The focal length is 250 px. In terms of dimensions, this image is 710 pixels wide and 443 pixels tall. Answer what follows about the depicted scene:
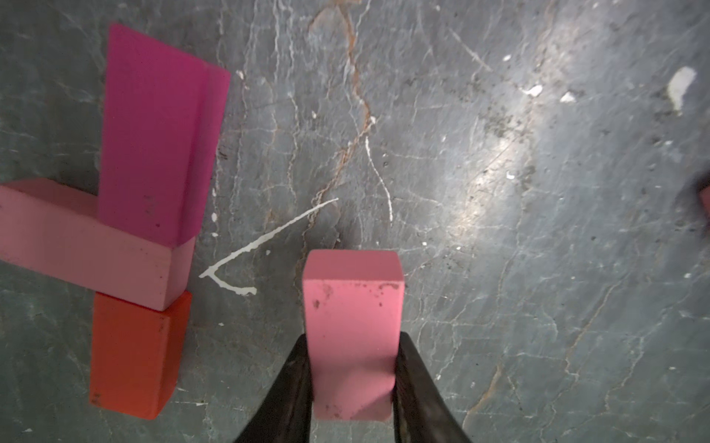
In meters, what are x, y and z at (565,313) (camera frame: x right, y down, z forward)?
(0.098, 0.044, 0.114)

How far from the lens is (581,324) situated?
0.116 meters

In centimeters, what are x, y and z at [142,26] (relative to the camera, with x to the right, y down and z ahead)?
(-7.0, -5.8, 8.1)

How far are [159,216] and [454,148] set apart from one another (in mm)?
108

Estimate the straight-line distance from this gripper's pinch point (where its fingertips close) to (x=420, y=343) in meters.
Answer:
0.041

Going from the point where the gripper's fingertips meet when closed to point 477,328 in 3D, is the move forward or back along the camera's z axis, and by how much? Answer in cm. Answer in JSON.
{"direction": "forward", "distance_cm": 2.2}

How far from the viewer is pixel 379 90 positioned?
87mm

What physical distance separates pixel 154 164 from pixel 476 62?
0.368 ft

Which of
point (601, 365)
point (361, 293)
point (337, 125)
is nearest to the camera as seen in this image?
point (361, 293)

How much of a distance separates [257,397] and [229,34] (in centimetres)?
15.5

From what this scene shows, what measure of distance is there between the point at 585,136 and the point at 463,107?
1.87 inches

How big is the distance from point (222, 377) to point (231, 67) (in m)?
0.135

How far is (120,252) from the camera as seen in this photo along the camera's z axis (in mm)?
90

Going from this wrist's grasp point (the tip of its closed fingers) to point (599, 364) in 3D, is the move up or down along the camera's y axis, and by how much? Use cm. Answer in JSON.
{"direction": "down", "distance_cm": 2.1}

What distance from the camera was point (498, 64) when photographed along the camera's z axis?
0.084 m

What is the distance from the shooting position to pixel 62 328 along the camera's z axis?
0.386ft

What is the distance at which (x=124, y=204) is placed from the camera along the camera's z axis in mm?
84

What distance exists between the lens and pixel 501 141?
0.300 feet

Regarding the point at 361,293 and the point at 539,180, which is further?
the point at 539,180

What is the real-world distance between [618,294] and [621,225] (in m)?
0.032

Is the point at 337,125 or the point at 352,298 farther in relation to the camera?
the point at 337,125

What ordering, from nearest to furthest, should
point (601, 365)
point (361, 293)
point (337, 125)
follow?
1. point (361, 293)
2. point (337, 125)
3. point (601, 365)

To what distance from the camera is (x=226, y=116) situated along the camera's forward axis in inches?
3.50

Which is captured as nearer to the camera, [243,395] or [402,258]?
[402,258]

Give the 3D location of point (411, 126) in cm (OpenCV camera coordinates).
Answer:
(2.1, -2.9, 9.0)

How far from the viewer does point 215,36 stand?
8.2cm

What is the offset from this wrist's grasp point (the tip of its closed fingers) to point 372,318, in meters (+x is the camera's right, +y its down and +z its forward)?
(0.005, -0.022, -0.025)
